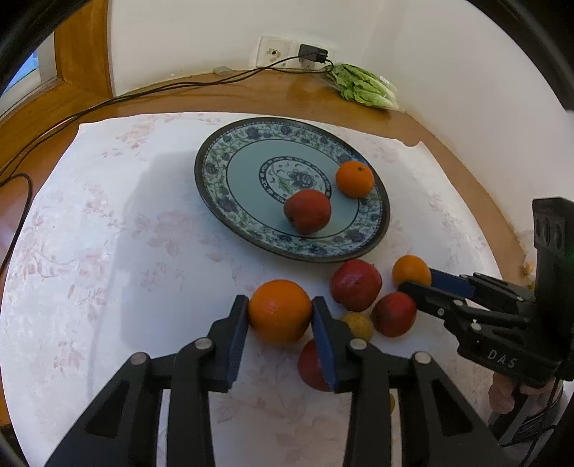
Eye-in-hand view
1. On screen, relative to the blue patterned china plate @ (215, 201), is the round orange @ (279, 305) up or down?
down
2. Quick one: the round orange @ (279, 305) wider than 4.5 cm?
no
